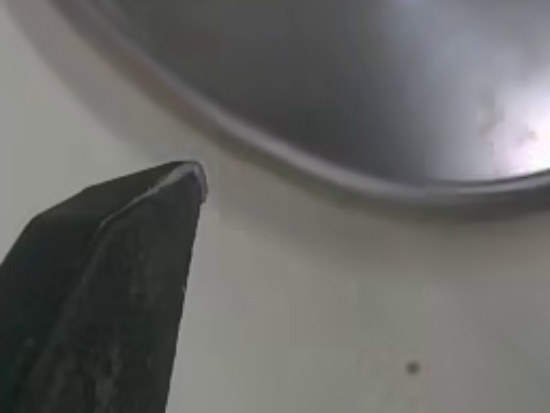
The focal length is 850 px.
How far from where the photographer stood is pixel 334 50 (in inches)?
7.16

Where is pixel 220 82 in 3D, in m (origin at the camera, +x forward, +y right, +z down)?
(0.181, -0.011, -0.026)

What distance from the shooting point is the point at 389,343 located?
6.26 inches

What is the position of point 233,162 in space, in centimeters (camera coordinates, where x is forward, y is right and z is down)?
(17.4, -0.8, -0.9)

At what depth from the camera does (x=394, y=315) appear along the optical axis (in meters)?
0.161

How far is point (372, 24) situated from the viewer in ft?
0.600

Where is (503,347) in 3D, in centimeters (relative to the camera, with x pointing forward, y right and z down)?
(15.6, 4.2, 2.6)

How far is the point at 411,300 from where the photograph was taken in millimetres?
161

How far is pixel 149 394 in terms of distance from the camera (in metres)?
0.088

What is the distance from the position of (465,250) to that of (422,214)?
0.011 m

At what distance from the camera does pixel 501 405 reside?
0.152 meters

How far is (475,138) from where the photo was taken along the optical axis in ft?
0.553

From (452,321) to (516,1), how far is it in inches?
2.82

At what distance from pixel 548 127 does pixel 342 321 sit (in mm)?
56

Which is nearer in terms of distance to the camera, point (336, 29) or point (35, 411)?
point (35, 411)

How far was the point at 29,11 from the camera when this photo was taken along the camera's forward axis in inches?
7.61

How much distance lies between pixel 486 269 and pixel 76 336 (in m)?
0.106

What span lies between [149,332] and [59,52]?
11.6cm

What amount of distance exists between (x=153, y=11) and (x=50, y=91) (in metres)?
0.027
